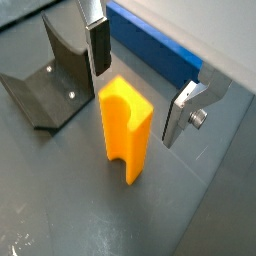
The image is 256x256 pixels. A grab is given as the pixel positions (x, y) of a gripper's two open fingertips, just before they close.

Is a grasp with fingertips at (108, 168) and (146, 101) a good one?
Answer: Yes

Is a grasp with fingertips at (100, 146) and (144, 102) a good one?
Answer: Yes

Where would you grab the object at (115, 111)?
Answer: [[86, 119], [164, 130]]

